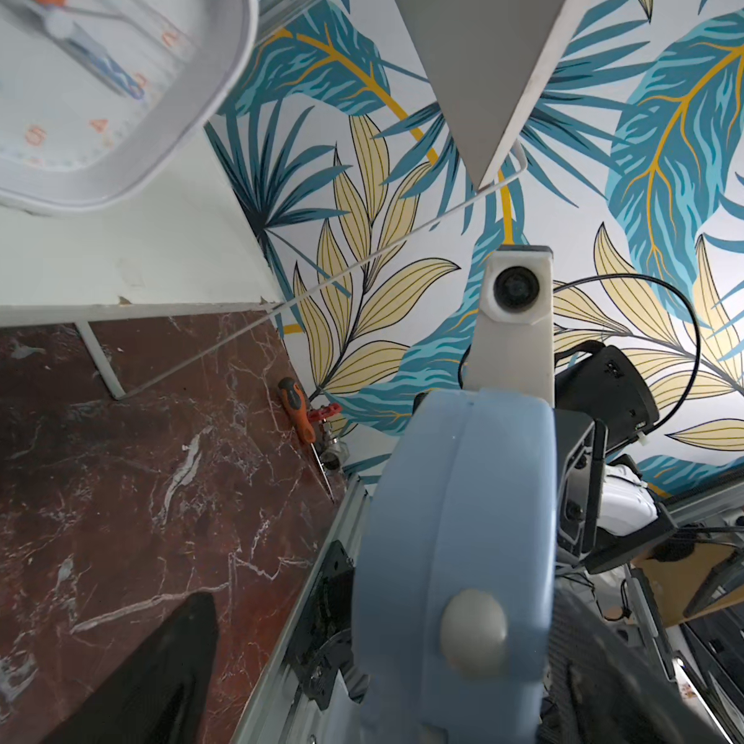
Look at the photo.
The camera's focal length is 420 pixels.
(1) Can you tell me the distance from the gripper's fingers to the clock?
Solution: 0.146 m
